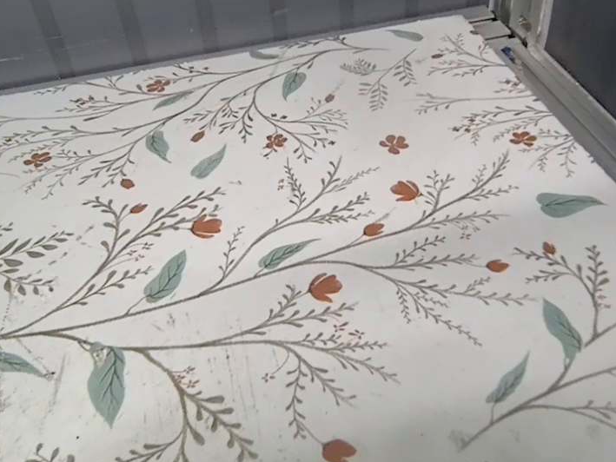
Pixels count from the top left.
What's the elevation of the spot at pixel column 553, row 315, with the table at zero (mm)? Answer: 0 mm
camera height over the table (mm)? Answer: 205 mm
